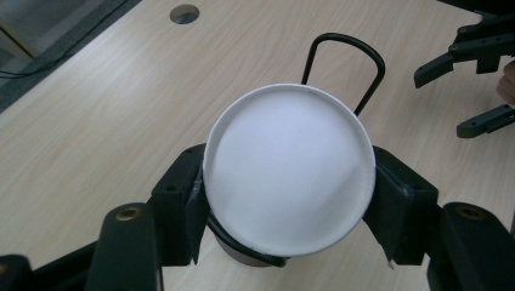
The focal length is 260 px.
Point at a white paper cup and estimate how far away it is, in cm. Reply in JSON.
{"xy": [288, 165], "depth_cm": 8.4}
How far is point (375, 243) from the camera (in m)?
0.27
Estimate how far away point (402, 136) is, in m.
0.33
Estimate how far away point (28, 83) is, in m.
1.24
